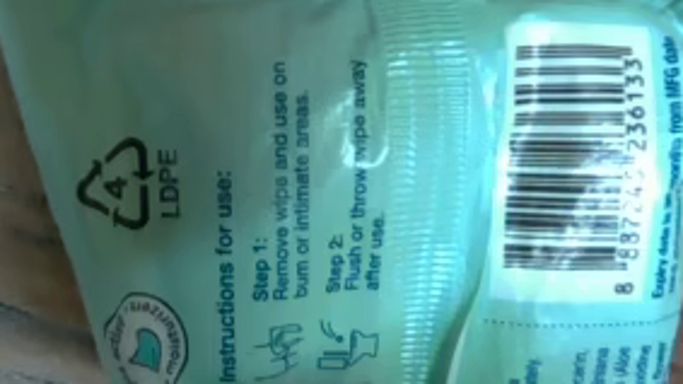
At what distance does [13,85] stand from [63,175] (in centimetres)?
1.2

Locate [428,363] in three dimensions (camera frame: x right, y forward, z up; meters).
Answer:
(0.010, 0.092, -0.020)

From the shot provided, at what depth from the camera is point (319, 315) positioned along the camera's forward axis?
87 millimetres

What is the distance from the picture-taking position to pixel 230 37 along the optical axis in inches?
3.15

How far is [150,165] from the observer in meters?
0.081

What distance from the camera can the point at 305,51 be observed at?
0.081 m

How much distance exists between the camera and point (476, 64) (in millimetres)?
87

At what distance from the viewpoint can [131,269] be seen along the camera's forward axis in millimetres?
83

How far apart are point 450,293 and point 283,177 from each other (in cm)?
2.4

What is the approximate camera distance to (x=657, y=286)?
0.312 feet

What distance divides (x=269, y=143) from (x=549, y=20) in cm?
3.3

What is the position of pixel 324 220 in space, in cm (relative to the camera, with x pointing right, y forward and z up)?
(-0.2, 8.4, -0.3)

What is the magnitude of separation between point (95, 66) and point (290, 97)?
0.021 m

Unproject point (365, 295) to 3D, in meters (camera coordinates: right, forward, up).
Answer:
(0.002, 0.088, -0.012)

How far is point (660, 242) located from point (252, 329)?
4.7cm

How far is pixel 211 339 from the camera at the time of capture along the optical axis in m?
0.084

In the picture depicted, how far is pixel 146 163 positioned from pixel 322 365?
0.098 ft

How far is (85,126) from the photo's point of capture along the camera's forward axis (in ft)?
0.265
